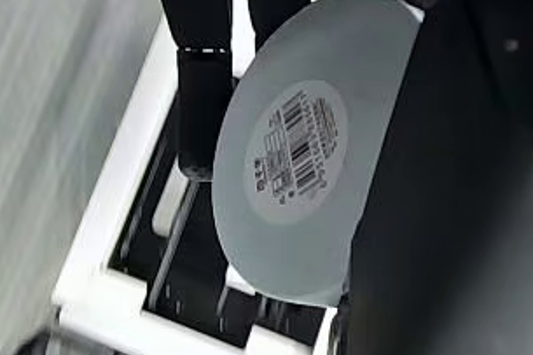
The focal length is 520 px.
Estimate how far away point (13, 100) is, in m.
1.078
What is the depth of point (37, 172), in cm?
120.8
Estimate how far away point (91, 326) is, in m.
1.393
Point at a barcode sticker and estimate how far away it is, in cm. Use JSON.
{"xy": [299, 139], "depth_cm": 10.9}
